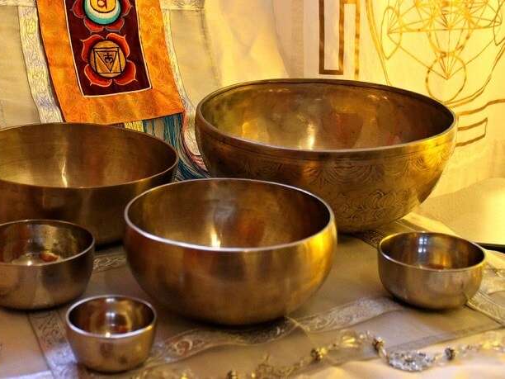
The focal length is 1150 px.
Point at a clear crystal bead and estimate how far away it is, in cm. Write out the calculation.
Location: (410, 361)
Opposite edges: (387, 358), (434, 362)
Size in the image = √((434 - 387)² + (362 - 358)²) = 47 px
Real size ≈ 4.2 cm
Depth = focal length × real size / size in the image = 1150 × 4.2 / 47 = 102.8 cm
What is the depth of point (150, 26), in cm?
147.2
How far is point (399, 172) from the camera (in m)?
1.172
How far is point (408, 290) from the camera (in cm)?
109.2
